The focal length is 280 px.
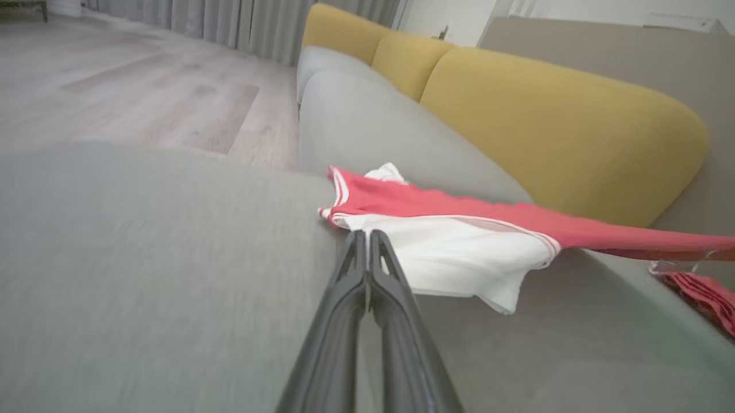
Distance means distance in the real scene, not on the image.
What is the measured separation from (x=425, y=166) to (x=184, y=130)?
1.045 metres

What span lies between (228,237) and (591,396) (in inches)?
11.45

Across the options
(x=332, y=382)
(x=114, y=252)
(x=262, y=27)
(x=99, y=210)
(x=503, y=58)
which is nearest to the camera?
(x=332, y=382)

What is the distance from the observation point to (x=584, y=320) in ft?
0.855

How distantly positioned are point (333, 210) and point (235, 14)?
354.3cm

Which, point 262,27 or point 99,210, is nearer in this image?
point 99,210

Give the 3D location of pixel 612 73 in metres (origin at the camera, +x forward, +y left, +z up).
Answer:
(0.898, -0.827, 0.490)

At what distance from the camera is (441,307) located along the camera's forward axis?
217mm

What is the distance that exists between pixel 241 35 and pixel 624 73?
3330 millimetres

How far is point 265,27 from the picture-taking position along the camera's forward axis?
9.573ft

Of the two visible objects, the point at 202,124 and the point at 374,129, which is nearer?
the point at 374,129

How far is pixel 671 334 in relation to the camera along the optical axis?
29.7 centimetres

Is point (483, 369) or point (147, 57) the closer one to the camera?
point (483, 369)

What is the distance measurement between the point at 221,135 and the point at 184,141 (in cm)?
17.2

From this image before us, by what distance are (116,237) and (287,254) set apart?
114mm

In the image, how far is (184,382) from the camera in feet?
0.419

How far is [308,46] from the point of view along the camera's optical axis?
2394 mm

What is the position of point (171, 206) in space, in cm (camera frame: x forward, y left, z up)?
(22.5, 15.9, 1.0)

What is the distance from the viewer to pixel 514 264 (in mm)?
172

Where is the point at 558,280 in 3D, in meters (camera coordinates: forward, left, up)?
(0.307, -0.214, -0.069)

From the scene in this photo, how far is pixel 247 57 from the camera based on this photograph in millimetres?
2820

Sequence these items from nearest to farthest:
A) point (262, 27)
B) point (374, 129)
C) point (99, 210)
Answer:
point (99, 210)
point (374, 129)
point (262, 27)

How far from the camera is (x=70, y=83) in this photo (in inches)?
44.82
